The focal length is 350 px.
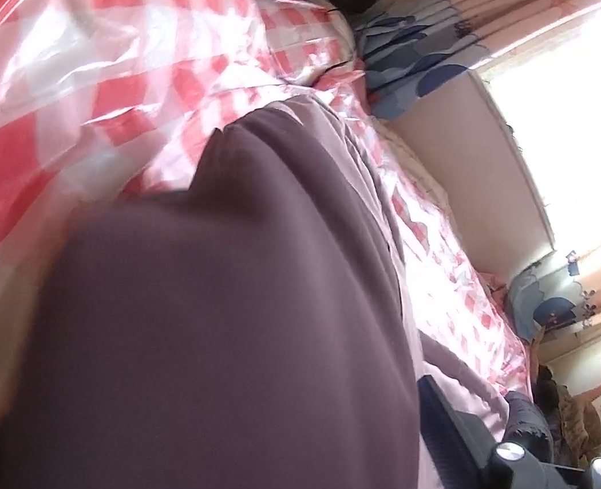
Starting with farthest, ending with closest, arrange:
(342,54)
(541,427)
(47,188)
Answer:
(342,54) > (541,427) > (47,188)

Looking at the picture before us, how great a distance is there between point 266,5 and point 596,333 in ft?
6.533

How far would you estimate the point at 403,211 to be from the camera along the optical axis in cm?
88.6

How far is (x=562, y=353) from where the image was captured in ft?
4.613

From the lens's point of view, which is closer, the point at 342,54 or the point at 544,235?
the point at 342,54

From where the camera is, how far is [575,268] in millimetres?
1133

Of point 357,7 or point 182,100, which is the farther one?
point 357,7

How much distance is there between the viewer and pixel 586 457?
0.867 metres

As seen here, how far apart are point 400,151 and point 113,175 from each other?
3.443 feet

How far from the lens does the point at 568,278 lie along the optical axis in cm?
115.7

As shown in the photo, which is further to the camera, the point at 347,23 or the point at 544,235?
the point at 544,235

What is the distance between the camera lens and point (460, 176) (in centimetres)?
121.7

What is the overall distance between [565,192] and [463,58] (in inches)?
30.28

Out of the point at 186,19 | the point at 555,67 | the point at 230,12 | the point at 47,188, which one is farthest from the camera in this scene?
the point at 555,67

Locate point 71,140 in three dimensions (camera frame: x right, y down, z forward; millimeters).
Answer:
(-136, -67, 172)

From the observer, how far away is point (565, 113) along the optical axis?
42.28 inches

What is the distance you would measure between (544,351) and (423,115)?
1298 millimetres

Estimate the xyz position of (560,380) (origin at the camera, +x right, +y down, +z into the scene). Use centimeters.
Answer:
(134.1, 64.3, 133.3)

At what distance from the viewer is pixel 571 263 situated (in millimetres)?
1138

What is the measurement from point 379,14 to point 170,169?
42.34 inches

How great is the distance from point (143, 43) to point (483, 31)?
3.608 ft

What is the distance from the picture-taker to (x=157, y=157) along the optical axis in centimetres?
24.0

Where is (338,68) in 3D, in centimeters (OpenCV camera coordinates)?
(9.5, -46.0, 82.9)
